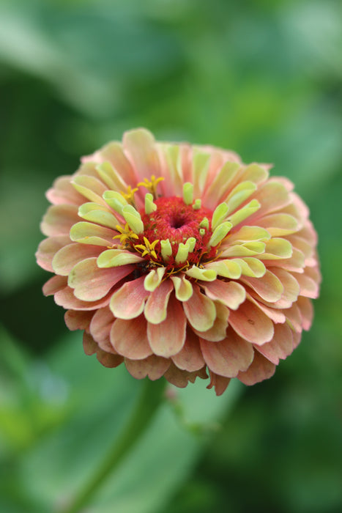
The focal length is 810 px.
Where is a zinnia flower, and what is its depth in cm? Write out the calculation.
Pixel: (181, 261)
Opposite edges: (47, 197), (311, 318)
Apparent size = √((311 - 47)² + (318 - 197)²) = 290 px
True size ≈ 6.8 cm
Depth = focal length · true size / apparent size = 810 · 6.8 / 290 = 19.0 cm
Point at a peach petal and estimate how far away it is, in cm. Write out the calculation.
Pixel: (95, 279)
Opposite edges: (68, 284), (133, 270)
Apparent size = √((133 - 68)² + (284 - 270)²) = 66 px
True size ≈ 1.5 cm
Depth = focal length · true size / apparent size = 810 · 1.5 / 66 = 18.4 cm
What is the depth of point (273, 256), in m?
0.189
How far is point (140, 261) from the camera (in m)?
0.196
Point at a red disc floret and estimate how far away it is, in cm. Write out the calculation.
Pixel: (177, 231)
Opposite edges: (142, 210), (214, 255)
Apparent size = √((214 - 142)² + (255 - 210)²) = 85 px
True size ≈ 2.1 cm
Depth = focal length · true size / apparent size = 810 · 2.1 / 85 = 20.0 cm
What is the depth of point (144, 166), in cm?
21.6
